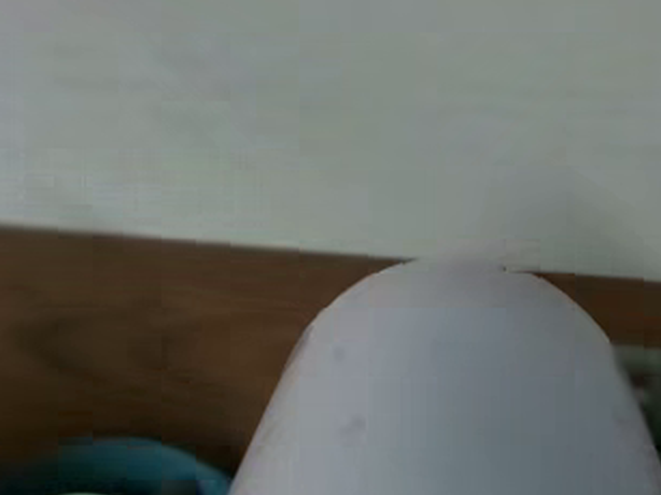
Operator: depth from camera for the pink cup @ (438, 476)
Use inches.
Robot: 2.9 inches
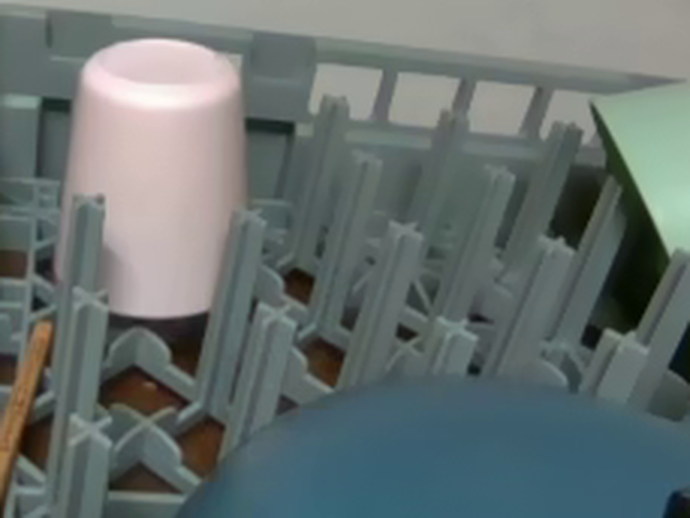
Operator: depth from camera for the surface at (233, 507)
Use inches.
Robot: 8.6 inches
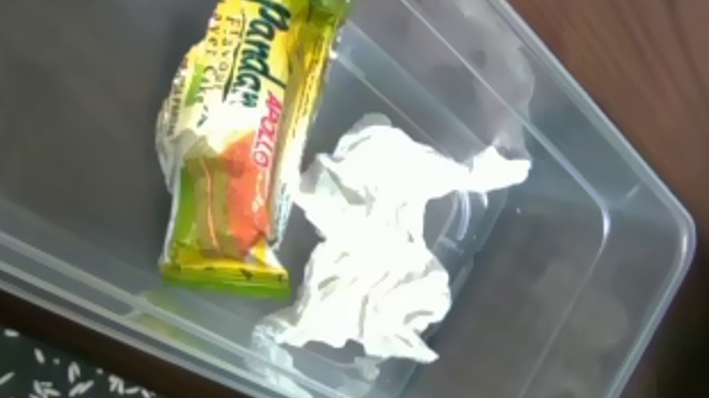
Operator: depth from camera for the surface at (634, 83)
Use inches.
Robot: 18.1 inches
